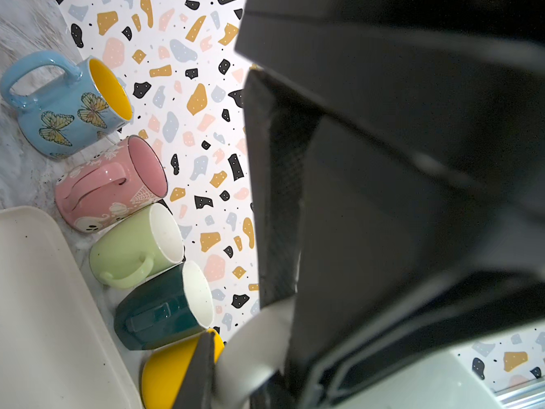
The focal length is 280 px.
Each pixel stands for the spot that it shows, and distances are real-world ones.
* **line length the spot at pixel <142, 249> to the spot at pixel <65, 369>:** 12.8 centimeters
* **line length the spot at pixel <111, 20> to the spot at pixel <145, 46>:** 9.1 centimeters
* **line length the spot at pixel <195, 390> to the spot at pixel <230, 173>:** 55.5 centimeters
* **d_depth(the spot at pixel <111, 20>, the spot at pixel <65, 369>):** 28.1 centimeters
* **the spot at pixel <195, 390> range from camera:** 6.8 centimeters
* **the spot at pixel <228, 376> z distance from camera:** 7.3 centimeters
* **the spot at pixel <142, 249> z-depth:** 31.6 centimeters
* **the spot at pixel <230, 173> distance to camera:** 60.7 centimeters
